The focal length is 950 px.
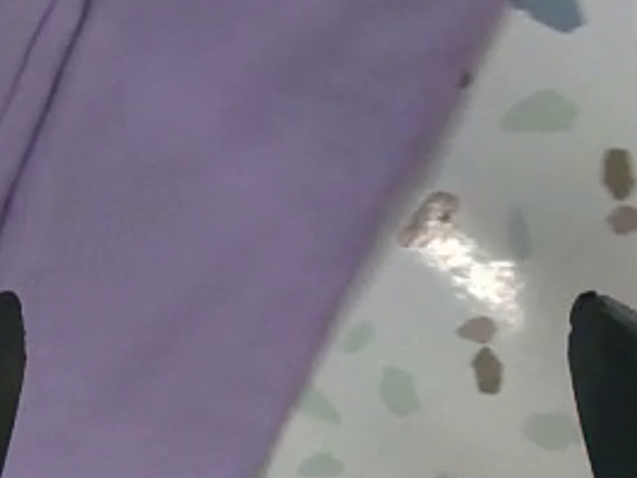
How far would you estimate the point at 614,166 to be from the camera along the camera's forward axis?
9.91 inches

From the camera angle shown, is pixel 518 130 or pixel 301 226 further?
pixel 301 226

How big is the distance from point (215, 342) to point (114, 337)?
3.5cm

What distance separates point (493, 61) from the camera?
0.254 metres

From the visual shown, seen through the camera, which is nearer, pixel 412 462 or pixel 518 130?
pixel 518 130

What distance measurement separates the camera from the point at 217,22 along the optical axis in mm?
273

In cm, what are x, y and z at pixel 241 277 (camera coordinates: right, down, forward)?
(-2.3, 1.1, 28.7)

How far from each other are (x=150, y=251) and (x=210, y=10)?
0.249 ft

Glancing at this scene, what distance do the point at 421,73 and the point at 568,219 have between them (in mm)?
56

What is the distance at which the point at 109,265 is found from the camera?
0.299m

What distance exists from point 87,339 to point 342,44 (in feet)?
0.414

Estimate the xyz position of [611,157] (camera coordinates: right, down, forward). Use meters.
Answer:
(0.078, -0.022, 0.251)

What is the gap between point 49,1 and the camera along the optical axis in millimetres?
286

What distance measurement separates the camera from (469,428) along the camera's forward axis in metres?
0.277

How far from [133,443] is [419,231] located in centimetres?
11.9

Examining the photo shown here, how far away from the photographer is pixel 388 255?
27.4cm

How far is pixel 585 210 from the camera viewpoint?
256 millimetres

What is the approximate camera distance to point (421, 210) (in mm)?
268

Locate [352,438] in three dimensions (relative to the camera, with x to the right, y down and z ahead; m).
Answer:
(0.010, 0.060, 0.288)

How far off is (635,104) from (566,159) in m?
0.023
